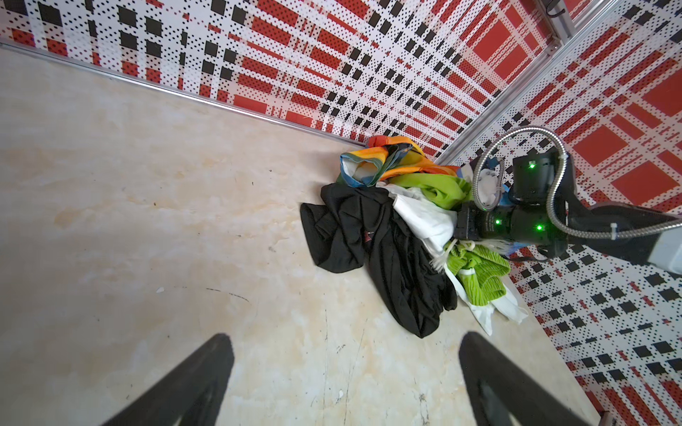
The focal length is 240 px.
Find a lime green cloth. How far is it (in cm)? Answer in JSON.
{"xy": [479, 267], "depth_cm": 43.1}
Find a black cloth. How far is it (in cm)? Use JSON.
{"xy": [351, 227], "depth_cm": 39.6}
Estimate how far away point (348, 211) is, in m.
0.400
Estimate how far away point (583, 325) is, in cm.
59.1
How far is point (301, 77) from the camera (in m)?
0.516
